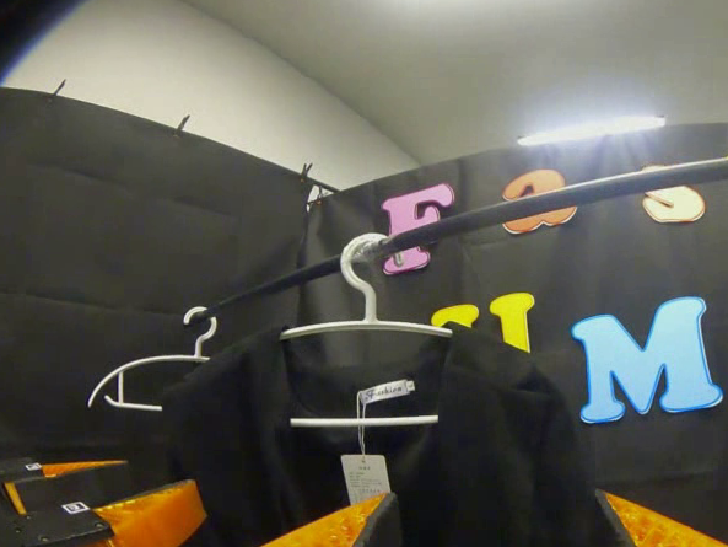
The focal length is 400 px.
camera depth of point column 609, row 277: 33.1 inches
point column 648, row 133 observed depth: 37.3 inches
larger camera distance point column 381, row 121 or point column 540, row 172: Point column 381, row 121
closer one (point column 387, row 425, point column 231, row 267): Point column 387, row 425
